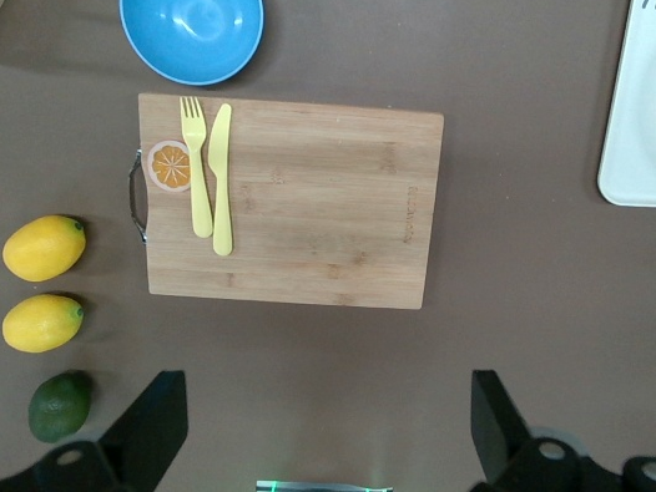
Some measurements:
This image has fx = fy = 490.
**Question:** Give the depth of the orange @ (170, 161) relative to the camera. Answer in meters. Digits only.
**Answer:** 0.527

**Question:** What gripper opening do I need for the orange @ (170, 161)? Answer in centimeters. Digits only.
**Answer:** 4.6

